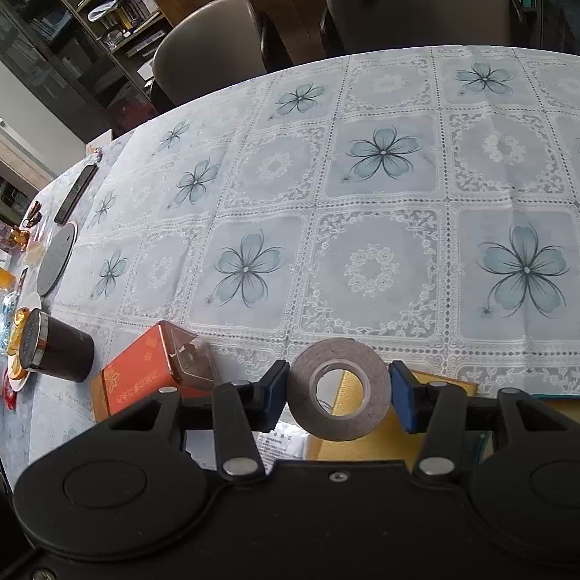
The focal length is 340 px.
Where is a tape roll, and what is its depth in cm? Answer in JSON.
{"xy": [328, 355], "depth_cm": 13.8}
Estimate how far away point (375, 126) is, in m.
0.346
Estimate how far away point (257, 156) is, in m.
0.387
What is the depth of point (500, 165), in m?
0.279
